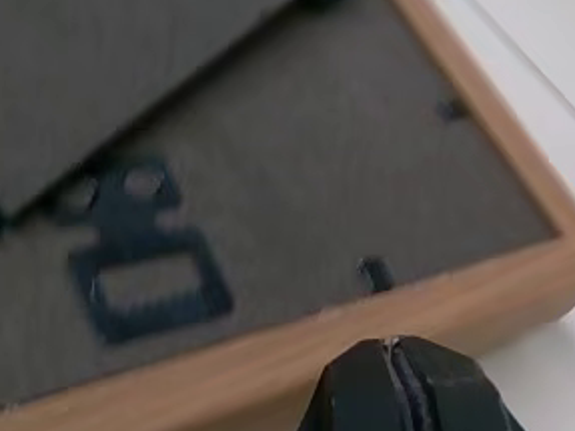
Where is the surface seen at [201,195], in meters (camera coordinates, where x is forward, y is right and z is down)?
(0.127, -0.013, -0.003)

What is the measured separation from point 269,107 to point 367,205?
26 mm

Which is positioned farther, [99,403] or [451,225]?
[451,225]

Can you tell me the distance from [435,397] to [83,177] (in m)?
0.071

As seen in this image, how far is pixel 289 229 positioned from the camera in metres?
0.132

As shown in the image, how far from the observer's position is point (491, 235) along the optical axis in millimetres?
151

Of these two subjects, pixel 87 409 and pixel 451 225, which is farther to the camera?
pixel 451 225

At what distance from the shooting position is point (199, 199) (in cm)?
12.6

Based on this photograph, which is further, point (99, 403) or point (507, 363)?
point (507, 363)

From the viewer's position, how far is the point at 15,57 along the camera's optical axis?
0.128 m

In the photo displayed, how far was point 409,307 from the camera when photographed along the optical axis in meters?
0.132

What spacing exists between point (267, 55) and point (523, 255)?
0.063 meters

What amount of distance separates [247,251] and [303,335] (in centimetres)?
1.7

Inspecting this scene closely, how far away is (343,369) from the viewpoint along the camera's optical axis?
0.087 metres

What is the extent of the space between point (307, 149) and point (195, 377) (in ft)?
0.183

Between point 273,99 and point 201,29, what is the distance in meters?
0.018

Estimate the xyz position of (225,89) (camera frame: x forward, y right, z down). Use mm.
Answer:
(144, -11, -22)

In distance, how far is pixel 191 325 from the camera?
0.111m

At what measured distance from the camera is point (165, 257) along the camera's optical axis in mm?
116

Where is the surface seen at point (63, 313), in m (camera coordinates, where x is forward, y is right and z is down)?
(0.107, -0.030, 0.013)

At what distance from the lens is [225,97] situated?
14.3 cm
